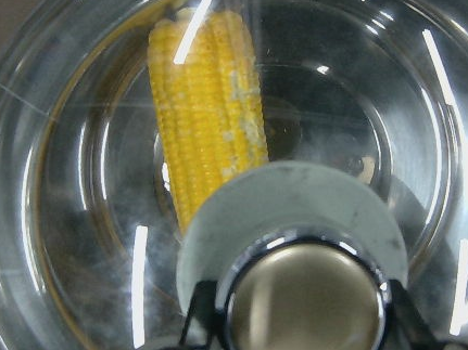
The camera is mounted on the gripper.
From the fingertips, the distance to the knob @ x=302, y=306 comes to 0.026 meters.
